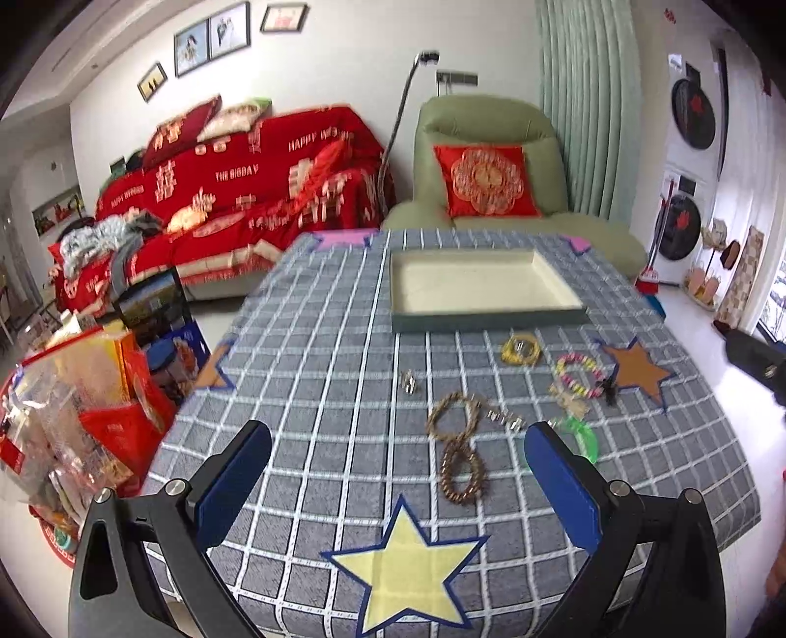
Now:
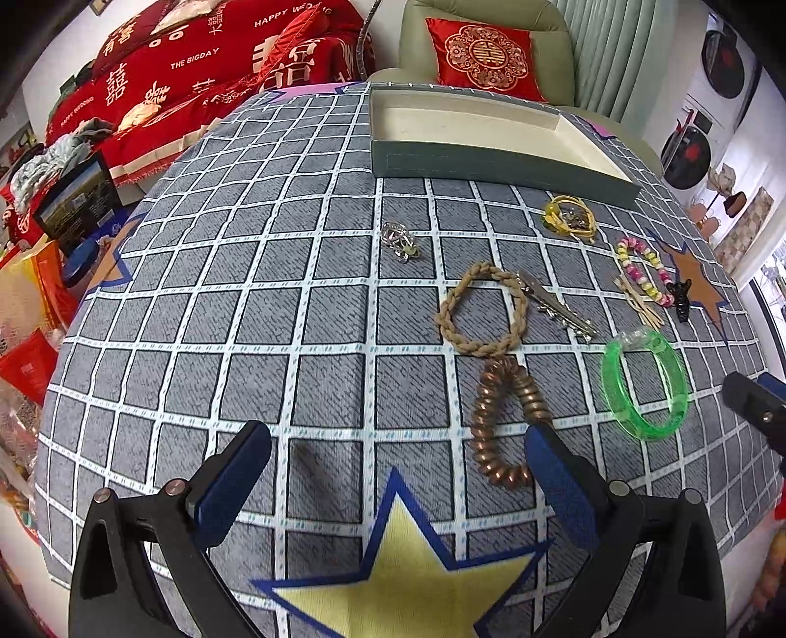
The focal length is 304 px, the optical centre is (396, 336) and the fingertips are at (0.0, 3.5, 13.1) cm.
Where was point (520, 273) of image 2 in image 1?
[475, 396]
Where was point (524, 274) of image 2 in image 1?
[479, 395]
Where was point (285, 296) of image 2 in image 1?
[345, 411]
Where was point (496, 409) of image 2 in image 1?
[456, 467]
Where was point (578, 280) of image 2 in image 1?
[519, 393]
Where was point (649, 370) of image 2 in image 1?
[569, 442]
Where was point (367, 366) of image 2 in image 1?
[389, 446]
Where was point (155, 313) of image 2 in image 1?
[260, 413]
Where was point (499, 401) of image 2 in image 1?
[457, 464]
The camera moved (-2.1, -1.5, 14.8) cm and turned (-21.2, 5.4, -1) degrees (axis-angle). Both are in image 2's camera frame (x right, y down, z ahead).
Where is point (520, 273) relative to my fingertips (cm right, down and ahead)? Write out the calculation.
In image 1: (475, 396)
Lens distortion: too large to triangulate
Depth by eye ≈ 16.6 cm
Right of the camera ≈ 7.3 cm
Down from the camera ≈ -3.7 cm
Offset = (right, down, depth) - fingertips = (7.3, -3.7, 16.6) - (0.0, 3.5, 13.1) = (7.3, -7.2, 3.5) cm
Would closing now pinch that exact spot? no
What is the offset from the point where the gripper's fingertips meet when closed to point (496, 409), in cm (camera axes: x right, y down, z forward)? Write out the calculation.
In image 1: (456, 467)
Lens distortion: small
Without the rotation = (456, 467) rotated by (21.2, -5.4, 1) degrees = (422, 347)
Parallax in x = 422 - 496 = -74 px
Pixels from centre = 422 - 396 = 26 px
Depth = (focal length × move right - pixels from centre × move ahead) / parallax = (304 × (-2.1) - 26 × 14.8) / (-74) = (-638.4 - 384.8) / (-74) = -1023.2 / (-74) = 13.8 cm
Right of the camera ≈ 4.8 cm
Down from the camera ≈ 3.5 cm
Offset = (right, down, depth) - fingertips = (4.8, 3.5, 13.8) - (0.0, 3.5, 13.1) = (4.8, 0.0, 0.7) cm
Would closing now pinch that exact spot? maybe
